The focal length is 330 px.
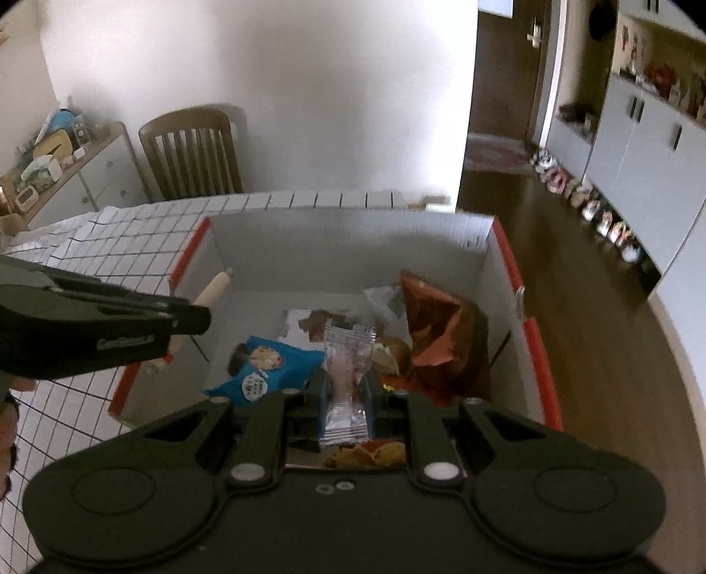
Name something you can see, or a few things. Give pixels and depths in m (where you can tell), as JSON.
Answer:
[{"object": "clear-wrapped snack bar", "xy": [347, 375]}, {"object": "red box", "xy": [544, 368], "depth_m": 0.170}, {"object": "blue cookie packet", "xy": [265, 367], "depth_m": 0.231}, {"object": "wooden chair", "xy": [194, 150], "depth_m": 1.016}, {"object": "cluttered sideboard", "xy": [66, 164]}, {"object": "red-brown crinkled bag", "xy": [437, 336], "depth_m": 0.209}]

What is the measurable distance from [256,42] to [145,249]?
78.9 cm

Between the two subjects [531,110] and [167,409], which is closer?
[167,409]

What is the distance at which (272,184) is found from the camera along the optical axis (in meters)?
1.172

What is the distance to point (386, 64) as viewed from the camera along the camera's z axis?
0.812m

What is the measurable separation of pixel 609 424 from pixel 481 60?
2495 millimetres

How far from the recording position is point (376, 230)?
293mm

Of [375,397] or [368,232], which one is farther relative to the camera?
[368,232]

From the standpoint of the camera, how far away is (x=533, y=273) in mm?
1394

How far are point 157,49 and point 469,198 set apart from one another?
1769 mm

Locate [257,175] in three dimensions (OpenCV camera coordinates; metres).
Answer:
(-0.336, -0.474, 1.148)

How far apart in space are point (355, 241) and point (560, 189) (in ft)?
7.415

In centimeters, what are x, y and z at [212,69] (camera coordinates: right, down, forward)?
(-43.8, -76.2, 81.3)

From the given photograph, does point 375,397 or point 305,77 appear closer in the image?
point 375,397

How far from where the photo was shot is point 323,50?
78.5 centimetres

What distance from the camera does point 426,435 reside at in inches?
2.82

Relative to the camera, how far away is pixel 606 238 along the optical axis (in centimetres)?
154.9

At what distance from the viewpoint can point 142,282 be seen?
1.274ft
